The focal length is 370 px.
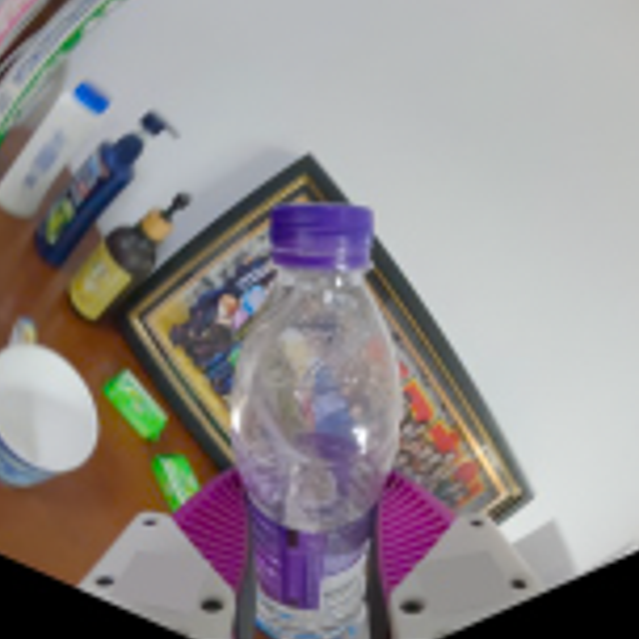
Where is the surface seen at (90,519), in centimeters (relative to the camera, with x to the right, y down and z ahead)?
(-21.4, 18.6, 25.3)

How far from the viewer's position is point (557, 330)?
485mm

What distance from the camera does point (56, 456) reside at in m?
0.18

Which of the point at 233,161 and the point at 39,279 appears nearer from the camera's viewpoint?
the point at 39,279

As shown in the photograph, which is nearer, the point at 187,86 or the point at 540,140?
the point at 540,140

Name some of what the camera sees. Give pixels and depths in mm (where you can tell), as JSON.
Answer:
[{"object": "white cup", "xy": [31, 409], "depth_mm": 195}, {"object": "clear plastic water bottle", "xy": [313, 401]}, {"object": "white wall", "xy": [477, 65], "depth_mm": 434}]

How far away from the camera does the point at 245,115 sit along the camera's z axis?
1.601ft

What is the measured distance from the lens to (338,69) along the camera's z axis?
0.46 m

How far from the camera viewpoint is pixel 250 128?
491 mm

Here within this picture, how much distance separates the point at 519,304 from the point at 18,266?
0.68m

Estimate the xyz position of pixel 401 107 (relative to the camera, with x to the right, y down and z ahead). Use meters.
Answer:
(0.120, -0.310, 0.463)

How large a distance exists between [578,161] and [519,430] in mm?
453

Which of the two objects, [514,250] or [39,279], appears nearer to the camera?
[39,279]

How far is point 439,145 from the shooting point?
46.7 centimetres

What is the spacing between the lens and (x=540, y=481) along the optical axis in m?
0.52

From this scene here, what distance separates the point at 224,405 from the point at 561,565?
1.631ft

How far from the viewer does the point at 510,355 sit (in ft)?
1.63

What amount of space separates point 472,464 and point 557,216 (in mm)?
398
